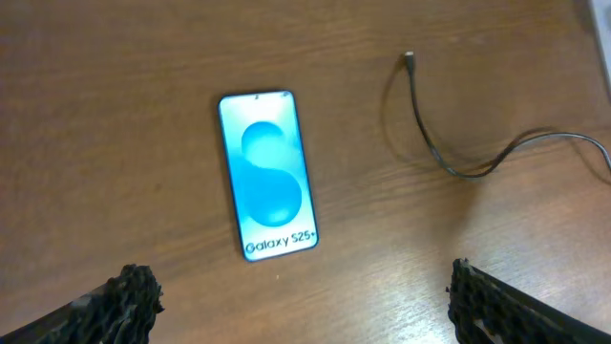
(1) How far is the slippery-looking phone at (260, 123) from the end effector fingertips, in millimeters? No need to be exact.
Solution: Something like 228 millimeters.
